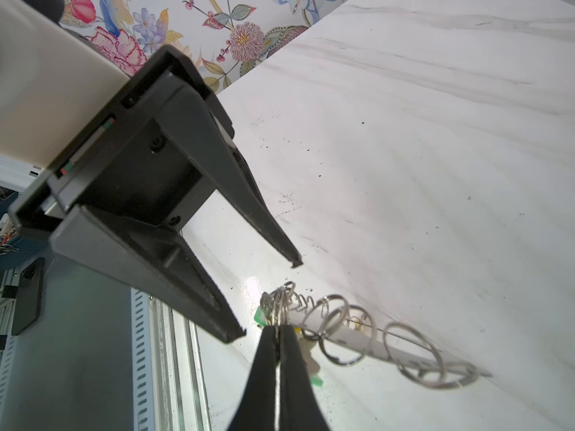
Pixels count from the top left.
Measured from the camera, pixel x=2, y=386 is 479 millimeters away.
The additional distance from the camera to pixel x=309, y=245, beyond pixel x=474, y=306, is 87 millimeters.
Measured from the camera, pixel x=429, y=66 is 402 millimeters away.
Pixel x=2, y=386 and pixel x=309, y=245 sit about 687 millimeters from each other.
